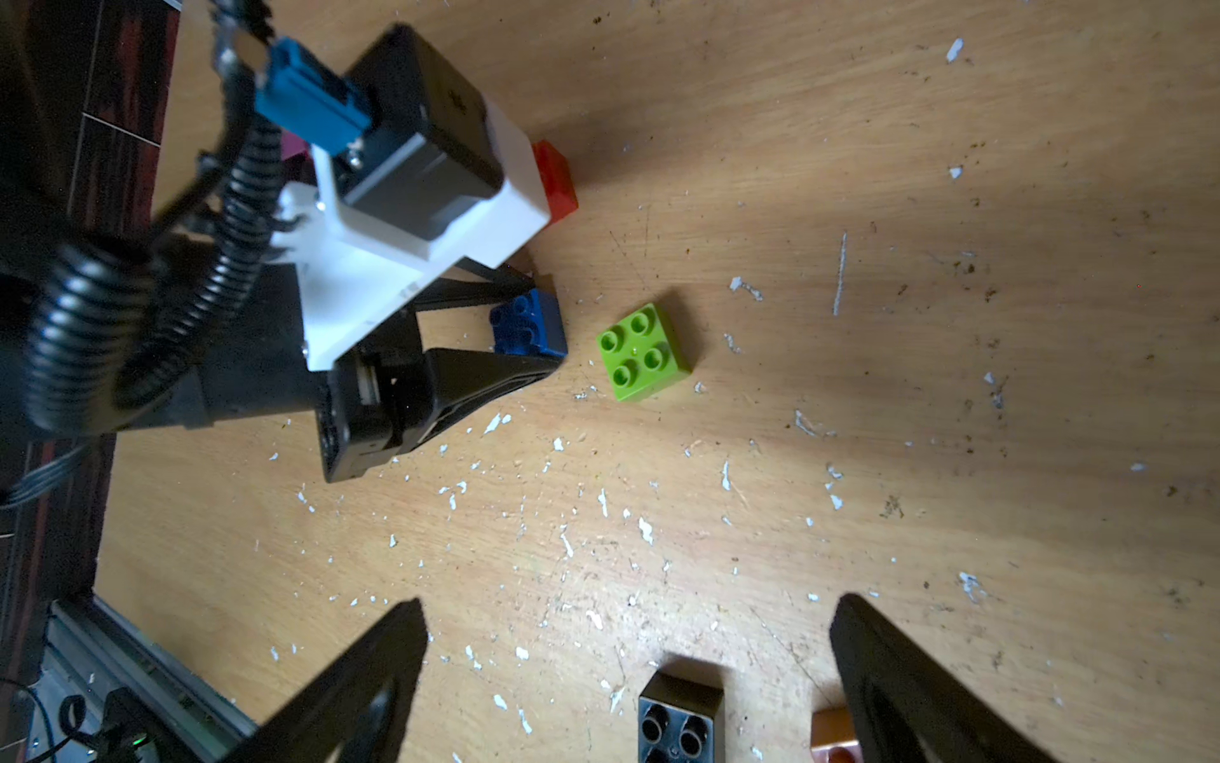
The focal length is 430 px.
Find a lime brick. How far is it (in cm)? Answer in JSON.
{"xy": [641, 353], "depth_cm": 18.8}
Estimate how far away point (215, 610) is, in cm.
35.9
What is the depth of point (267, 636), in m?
0.324
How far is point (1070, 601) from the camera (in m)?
0.137
